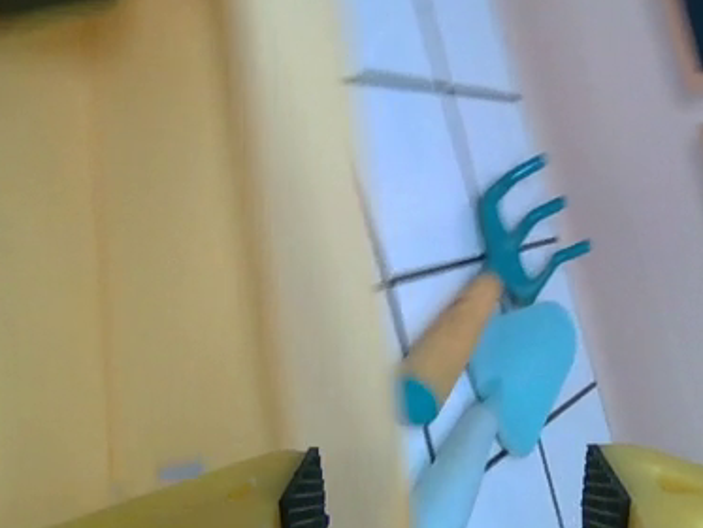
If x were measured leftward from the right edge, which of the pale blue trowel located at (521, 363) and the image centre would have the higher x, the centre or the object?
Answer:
The centre
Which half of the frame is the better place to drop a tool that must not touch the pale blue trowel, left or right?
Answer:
Left
